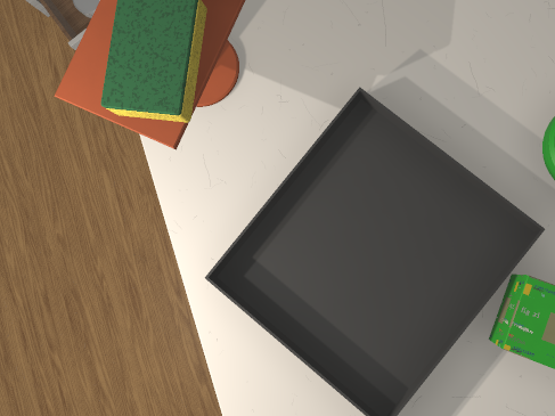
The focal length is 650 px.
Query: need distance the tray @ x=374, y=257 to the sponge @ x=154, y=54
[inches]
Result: 11.5 in
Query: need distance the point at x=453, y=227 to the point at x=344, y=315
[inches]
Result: 5.6 in
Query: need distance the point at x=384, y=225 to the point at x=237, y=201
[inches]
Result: 6.1 in
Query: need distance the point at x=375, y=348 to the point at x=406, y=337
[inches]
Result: 1.3 in
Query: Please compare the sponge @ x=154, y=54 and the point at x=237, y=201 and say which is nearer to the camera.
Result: the sponge @ x=154, y=54
